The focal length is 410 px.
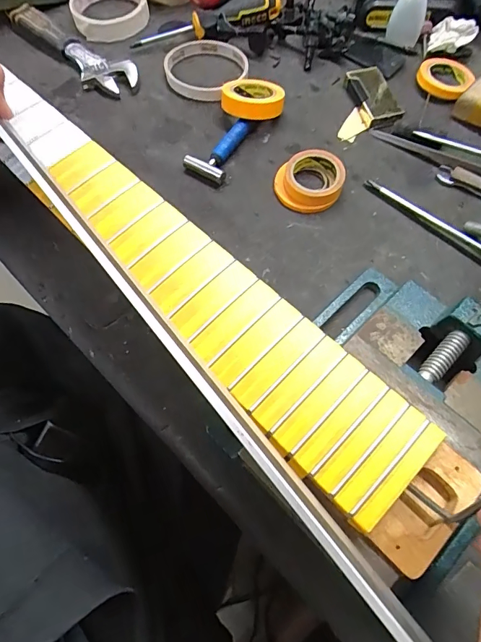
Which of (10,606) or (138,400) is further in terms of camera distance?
(138,400)

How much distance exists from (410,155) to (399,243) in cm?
10.3

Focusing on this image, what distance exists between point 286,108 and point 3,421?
426 millimetres

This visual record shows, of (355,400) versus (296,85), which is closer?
(355,400)

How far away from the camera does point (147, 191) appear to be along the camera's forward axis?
0.281m

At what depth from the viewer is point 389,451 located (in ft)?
0.699

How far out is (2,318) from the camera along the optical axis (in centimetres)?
64.5

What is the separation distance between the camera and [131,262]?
0.259 meters

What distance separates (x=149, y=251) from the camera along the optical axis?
26.4 cm

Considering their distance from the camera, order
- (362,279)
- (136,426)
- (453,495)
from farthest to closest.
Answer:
1. (136,426)
2. (362,279)
3. (453,495)

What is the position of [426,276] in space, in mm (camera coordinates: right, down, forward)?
(153, -36, 332)

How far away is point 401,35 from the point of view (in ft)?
1.418

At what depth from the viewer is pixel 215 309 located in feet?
0.810

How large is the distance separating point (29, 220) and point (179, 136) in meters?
0.160

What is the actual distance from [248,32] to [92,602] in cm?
51.1

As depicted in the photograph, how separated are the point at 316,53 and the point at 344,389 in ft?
1.256

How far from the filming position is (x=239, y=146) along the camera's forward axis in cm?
38.7

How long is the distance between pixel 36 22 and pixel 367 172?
40.8 centimetres

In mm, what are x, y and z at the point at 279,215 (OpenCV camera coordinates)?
(34, -92, 354)

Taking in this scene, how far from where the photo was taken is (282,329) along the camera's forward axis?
9.48 inches

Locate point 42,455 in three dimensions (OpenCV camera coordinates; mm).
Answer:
(-182, 124, 373)

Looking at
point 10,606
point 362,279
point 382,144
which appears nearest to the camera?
point 10,606

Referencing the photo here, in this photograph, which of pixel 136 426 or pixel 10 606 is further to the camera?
pixel 136 426
